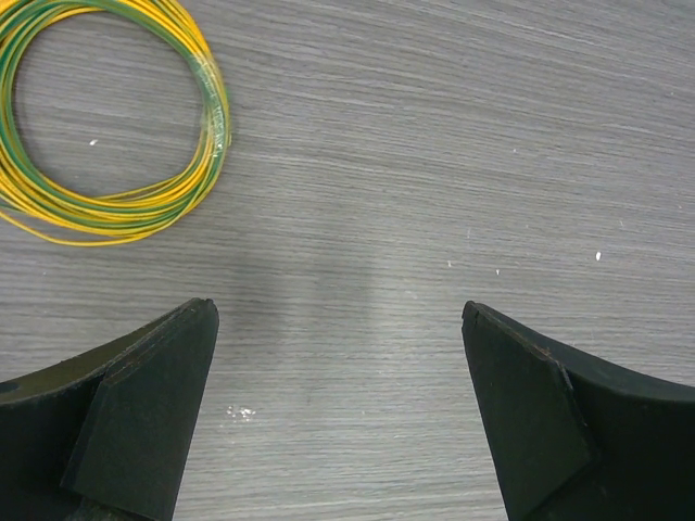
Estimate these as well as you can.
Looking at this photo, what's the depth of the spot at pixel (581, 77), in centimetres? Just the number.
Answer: 28.2
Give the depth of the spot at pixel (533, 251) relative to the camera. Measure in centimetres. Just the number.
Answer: 27.5
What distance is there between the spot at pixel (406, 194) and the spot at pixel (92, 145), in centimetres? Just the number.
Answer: 16.6
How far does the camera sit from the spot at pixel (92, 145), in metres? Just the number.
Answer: 0.206
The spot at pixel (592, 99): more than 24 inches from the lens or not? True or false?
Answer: false
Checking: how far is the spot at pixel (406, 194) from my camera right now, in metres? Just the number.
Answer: 0.251
